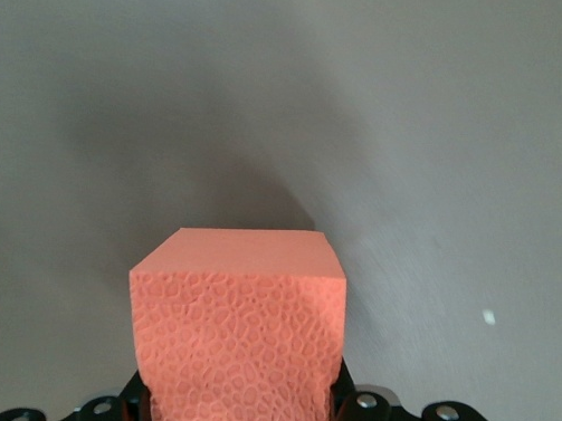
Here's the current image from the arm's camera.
Please compare the orange block seen at (x=238, y=355) and the spot at (x=368, y=117) and say which is nearer to the camera.

Closer: the orange block seen at (x=238, y=355)

For this image, determine the depth of the spot at (x=513, y=317). [inches]

That's 7.6 inches.

Let me check the distance from the spot at (x=9, y=160) to the orange block seen at (x=238, y=355). [inches]

I get 5.6 inches.

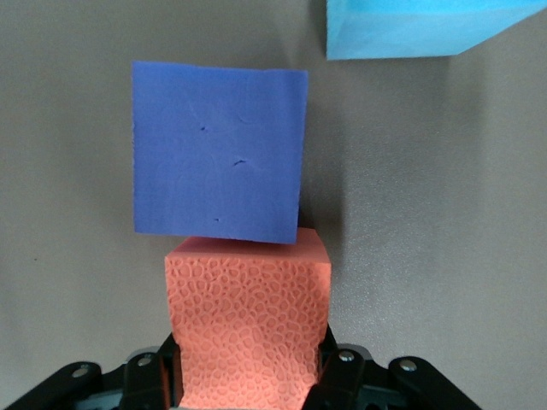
Please compare the spot at (x=173, y=330) and the spot at (x=326, y=144) and say which is nearer to the camera.

Closer: the spot at (x=173, y=330)

For this image, determine the depth of the purple block seen at (x=218, y=154). [inches]

That's 4.4 inches.

Let me check the distance from the orange block seen at (x=248, y=316) to the purple block seen at (x=218, y=154). [inches]

I get 2.3 inches.

